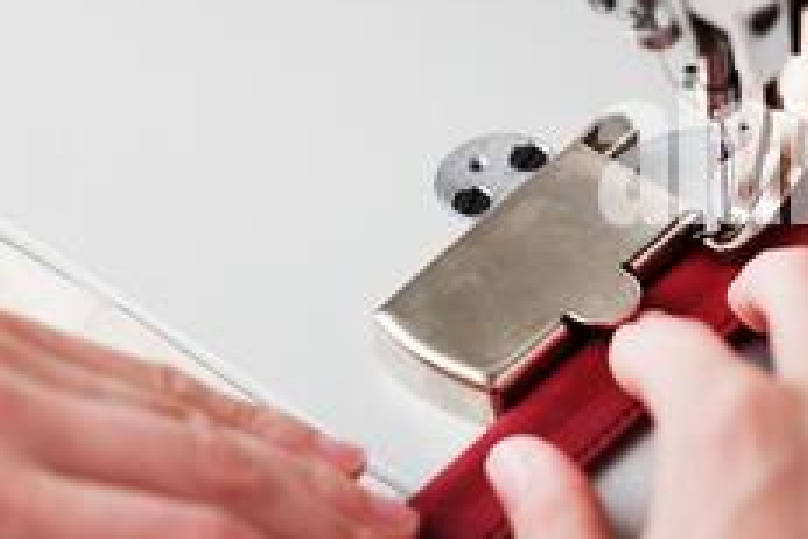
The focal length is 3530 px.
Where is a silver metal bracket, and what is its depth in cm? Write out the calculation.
Location: (533, 274)
Edge pixels: (410, 383), (645, 180)
Size in pixels = √((645 - 410)² + (383 - 180)²) = 311 px
Real size ≈ 5.5 cm
Depth = focal length · real size / size in pixels = 3530 · 5.5 / 311 = 62.4 cm
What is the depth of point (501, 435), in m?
0.605
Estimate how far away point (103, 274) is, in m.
0.635
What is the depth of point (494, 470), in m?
0.595
